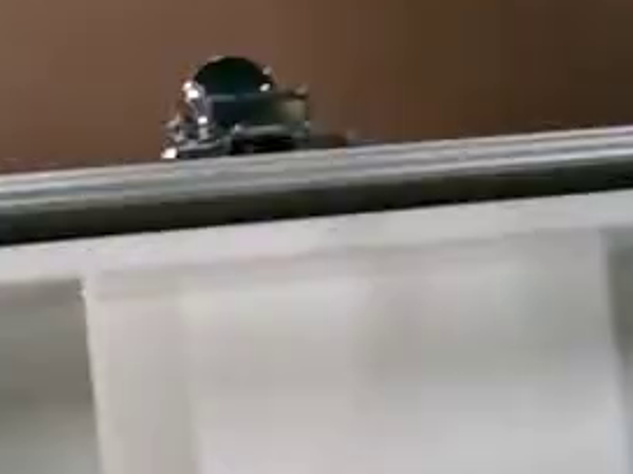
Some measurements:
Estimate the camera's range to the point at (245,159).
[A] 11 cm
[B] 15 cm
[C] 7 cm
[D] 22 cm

B

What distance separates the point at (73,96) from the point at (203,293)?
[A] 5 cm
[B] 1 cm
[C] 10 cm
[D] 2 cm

C

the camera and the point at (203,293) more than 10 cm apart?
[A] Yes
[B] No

A

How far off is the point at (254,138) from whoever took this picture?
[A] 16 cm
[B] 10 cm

A

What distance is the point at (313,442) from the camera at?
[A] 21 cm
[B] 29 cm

A

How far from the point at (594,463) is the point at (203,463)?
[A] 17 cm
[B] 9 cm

B

